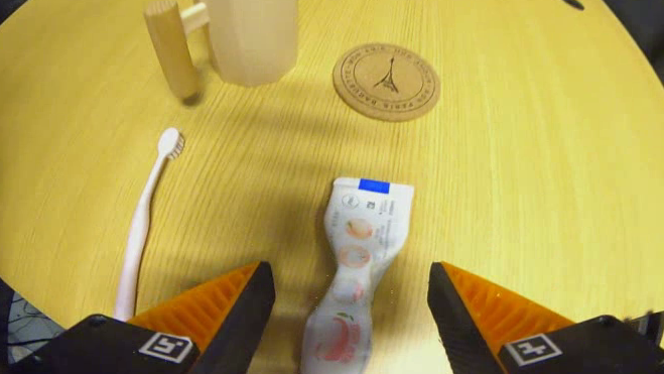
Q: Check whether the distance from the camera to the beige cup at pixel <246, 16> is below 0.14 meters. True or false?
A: false
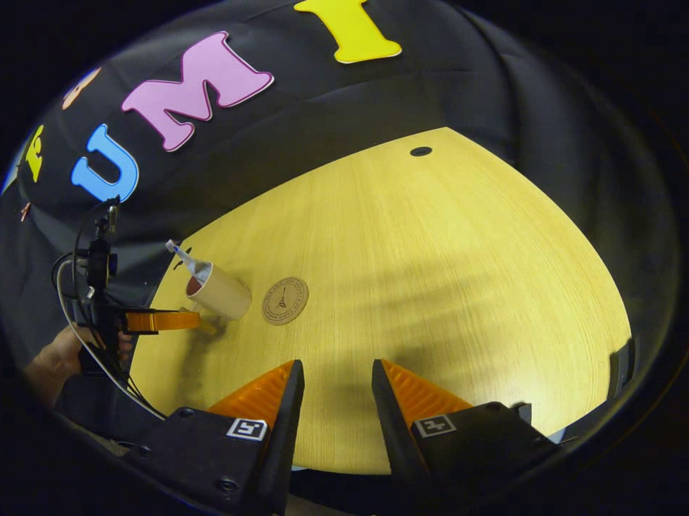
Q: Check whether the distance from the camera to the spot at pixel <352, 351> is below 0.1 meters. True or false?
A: false
